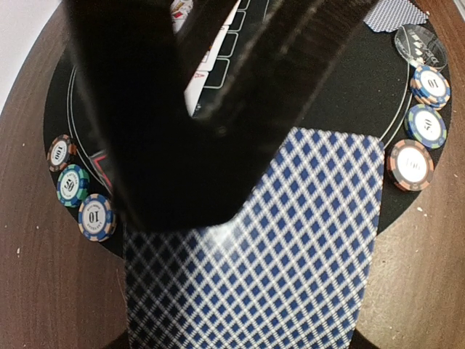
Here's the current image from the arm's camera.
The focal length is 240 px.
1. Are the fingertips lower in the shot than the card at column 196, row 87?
Yes.
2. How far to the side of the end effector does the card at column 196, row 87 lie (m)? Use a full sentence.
Lining my fingers up with the card at column 196, row 87 takes a sideways move of 0.040 m left.
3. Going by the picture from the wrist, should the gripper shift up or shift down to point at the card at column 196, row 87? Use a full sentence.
In this camera frame, the fingers aim at the card at column 196, row 87 once they move up.
